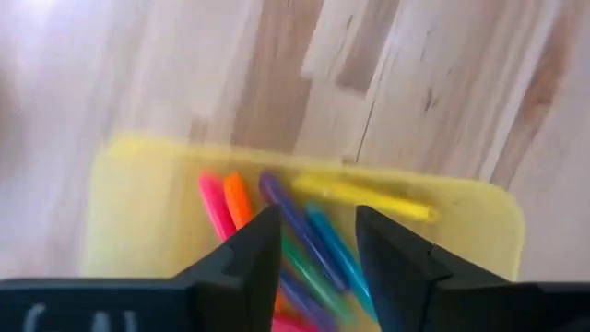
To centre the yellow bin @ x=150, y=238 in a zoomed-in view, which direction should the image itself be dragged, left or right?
Right
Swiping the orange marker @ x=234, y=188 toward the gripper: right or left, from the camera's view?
Right
